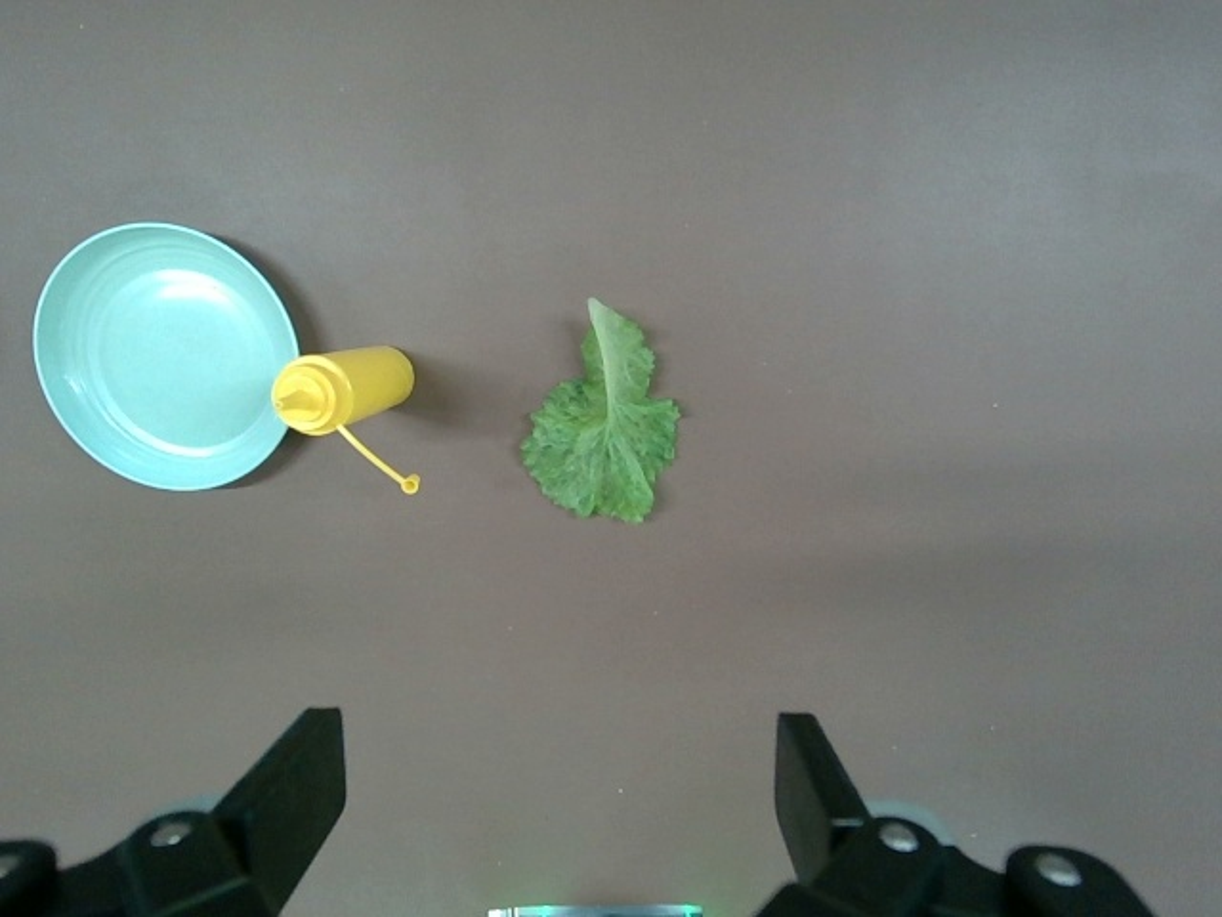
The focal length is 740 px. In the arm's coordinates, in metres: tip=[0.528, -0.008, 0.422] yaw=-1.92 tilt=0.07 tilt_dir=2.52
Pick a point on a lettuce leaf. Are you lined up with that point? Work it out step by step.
Lettuce leaf: pixel (596, 449)
Where the gripper would land: (606, 442)
Error right in the picture ≈ -0.007 m
Error up in the picture ≈ -0.006 m
Picture right, in the arm's axes = (cos(yaw), sin(yaw)) = (cos(-1.92), sin(-1.92)) = (-0.342, -0.940)
Picture up, in the arm's axes = (-sin(yaw), cos(yaw)) = (0.940, -0.342)
Move = error right × picture right + error up × picture up = -0.007 × (-0.342, -0.940) + (-0.006) × (0.940, -0.342) = (-0.003, 0.009) m
New position = tip + move = (0.528, -0.008) + (-0.003, 0.009) = (0.525, 0.001) m
Length of the move = √((-0.003)² + 0.009²) = 0.009 m
Lined up (within 0.02 m)? 0.009 < 0.02, so yes
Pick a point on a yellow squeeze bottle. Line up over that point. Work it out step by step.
Yellow squeeze bottle: pixel (325, 392)
Where the gripper would land: (606, 442)
Error right in the picture ≈ -0.159 m
Error up in the picture ≈ 0.051 m
Picture right, in the arm's axes = (cos(yaw), sin(yaw)) = (cos(-1.92), sin(-1.92)) = (-0.342, -0.940)
Picture up, in the arm's axes = (-sin(yaw), cos(yaw)) = (0.940, -0.342)
Move = error right × picture right + error up × picture up = -0.159 × (-0.342, -0.940) + 0.051 × (0.940, -0.342) = (0.102, 0.132) m
New position = tip + move = (0.528, -0.008) + (0.102, 0.132) = (0.630, 0.124) m
Length of the move = √(0.102² + 0.132²) = 0.167 m
Lined up before the move (within 0.02 m)? 0.167 ≥ 0.02, so no
